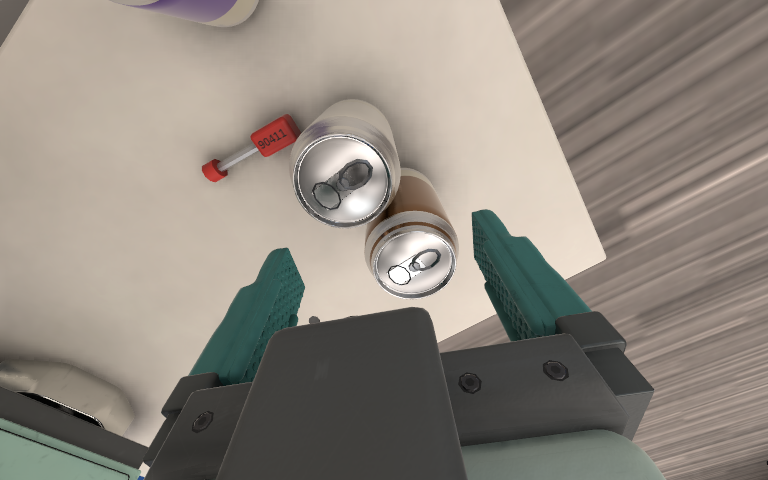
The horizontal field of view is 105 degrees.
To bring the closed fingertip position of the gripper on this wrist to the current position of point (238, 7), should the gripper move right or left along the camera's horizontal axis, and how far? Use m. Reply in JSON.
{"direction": "left", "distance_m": 0.092}

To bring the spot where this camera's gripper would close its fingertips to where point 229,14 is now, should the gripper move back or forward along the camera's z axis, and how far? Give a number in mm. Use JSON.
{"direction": "forward", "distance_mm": 30}

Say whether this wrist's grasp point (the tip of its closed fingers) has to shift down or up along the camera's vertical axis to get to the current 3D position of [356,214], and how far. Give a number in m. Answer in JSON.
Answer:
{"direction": "up", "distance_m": 0.021}

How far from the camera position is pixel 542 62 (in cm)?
102.4

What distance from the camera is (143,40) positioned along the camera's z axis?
0.227 metres

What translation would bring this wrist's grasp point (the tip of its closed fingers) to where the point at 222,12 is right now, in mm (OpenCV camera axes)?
(-97, -144, 22)

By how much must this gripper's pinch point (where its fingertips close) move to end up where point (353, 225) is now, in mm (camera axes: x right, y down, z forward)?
(-18, -15, 19)

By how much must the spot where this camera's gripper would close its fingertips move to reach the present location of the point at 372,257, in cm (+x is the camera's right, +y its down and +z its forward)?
(-0.7, 0.5, 3.7)

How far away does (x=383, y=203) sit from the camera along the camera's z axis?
0.564 ft

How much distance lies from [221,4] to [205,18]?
0.015 m

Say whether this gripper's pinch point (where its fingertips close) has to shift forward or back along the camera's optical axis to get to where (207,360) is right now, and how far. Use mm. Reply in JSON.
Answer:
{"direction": "back", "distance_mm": 62}

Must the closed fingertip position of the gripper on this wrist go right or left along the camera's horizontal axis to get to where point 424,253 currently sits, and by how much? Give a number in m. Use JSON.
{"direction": "right", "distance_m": 0.026}

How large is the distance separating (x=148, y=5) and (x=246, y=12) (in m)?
0.083

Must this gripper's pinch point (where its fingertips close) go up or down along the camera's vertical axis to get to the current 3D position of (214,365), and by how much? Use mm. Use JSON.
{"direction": "down", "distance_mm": 33}

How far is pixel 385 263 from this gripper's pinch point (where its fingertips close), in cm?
3.7

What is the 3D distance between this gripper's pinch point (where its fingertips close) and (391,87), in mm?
161

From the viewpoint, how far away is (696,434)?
2377 mm

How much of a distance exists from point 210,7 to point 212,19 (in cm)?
2.1

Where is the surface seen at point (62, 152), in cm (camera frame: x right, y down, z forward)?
(-29.0, -7.9, 26.7)

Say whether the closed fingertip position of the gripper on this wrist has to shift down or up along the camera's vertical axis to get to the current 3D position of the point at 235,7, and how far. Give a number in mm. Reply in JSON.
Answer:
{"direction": "up", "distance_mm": 152}
